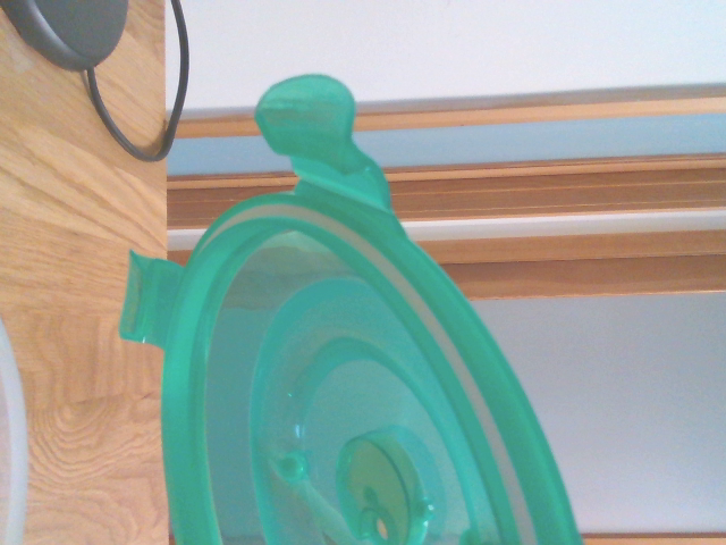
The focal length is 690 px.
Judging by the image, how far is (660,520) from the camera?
1.73m

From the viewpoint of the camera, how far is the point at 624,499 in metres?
1.74

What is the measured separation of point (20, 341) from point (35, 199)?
0.269 ft

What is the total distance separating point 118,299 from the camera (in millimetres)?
484

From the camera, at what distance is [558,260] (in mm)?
1873

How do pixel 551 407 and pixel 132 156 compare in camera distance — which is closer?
pixel 132 156

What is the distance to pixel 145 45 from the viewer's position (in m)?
0.56

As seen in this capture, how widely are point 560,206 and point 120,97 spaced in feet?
4.53

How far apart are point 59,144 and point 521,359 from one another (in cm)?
155.2

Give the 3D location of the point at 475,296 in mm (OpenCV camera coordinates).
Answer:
(304, 84, 1878)

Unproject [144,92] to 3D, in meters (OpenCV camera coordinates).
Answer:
(-0.175, -0.138, 0.551)

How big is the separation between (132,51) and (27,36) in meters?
0.14

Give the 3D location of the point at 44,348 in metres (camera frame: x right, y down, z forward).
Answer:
(-0.183, 0.047, 0.397)

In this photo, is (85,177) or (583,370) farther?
(583,370)

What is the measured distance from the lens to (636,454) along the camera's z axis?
1.74 metres

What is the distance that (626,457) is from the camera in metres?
1.74

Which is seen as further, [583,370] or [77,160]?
[583,370]

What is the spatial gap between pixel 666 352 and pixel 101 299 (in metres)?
1.63

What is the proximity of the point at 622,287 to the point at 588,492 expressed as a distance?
0.53 m

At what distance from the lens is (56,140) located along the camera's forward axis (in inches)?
16.60

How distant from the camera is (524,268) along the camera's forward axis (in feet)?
6.19
